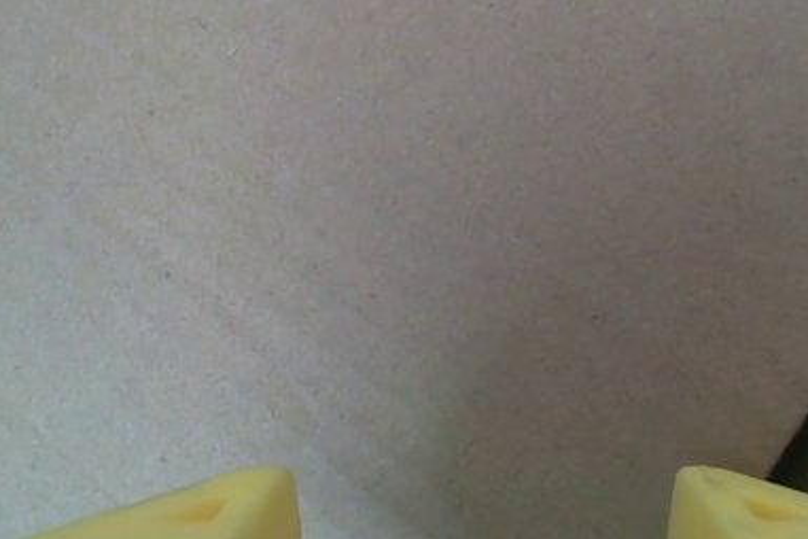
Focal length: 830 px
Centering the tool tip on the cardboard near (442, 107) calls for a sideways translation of 6 millimetres left.
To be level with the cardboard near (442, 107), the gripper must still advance 41 millimetres.
